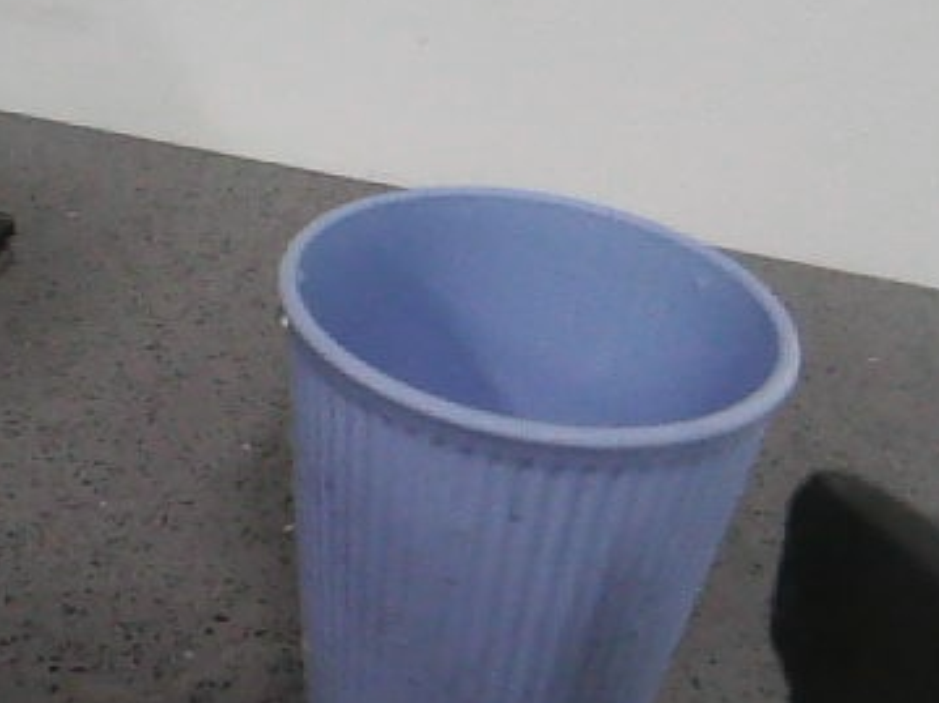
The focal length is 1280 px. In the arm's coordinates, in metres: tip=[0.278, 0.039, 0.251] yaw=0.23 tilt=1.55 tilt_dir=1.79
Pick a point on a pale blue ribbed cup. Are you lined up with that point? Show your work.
Pale blue ribbed cup: at (540, 380)
Where the gripper would land if lowered straight down: below the picture
Gap right in the picture ≈ 0.047 m
Gap up in the picture ≈ 0.115 m
Picture right, in the arm's axes = (cos(yaw), sin(yaw)) = (cos(0.23), sin(0.23)) = (0.974, 0.228)
Picture up, in the arm's axes = (-sin(yaw), cos(yaw)) = (-0.228, 0.974)
Move = gap right × picture right + gap up × picture up = 0.047 × (0.974, 0.228) + 0.115 × (-0.228, 0.974) = (0.020, 0.123) m
Goal = tip + move = (0.278, 0.039) + (0.020, 0.123) = (0.298, 0.162) m
Length of the move = √(0.020² + 0.123²) = 0.125 m
Lined up (within 0.02 m)? 0.125 ≥ 0.02, so no
